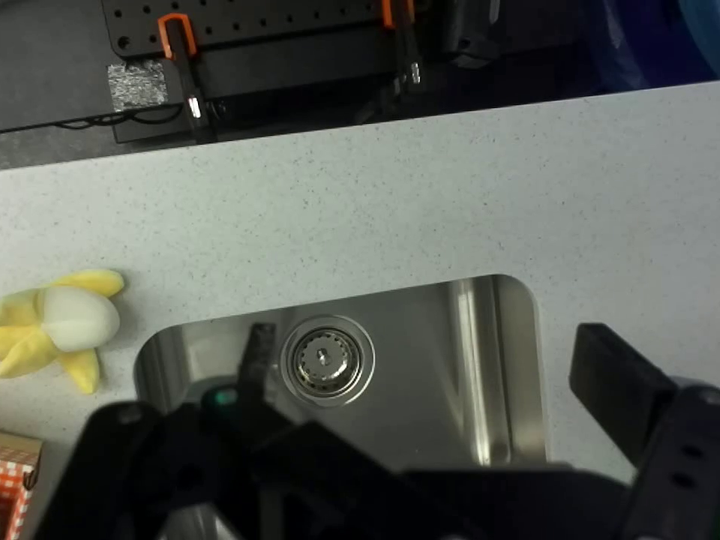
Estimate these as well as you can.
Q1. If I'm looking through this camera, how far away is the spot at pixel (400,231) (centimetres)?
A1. about 51.1 cm

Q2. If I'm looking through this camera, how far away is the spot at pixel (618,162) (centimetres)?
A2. about 55.0 cm

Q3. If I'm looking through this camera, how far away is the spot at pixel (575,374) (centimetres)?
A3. about 16.5 cm

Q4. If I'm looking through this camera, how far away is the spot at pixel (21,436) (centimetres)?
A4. about 44.9 cm

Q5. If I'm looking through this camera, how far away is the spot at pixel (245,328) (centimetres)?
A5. about 64.5 cm

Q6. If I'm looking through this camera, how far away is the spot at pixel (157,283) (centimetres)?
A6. about 47.0 cm

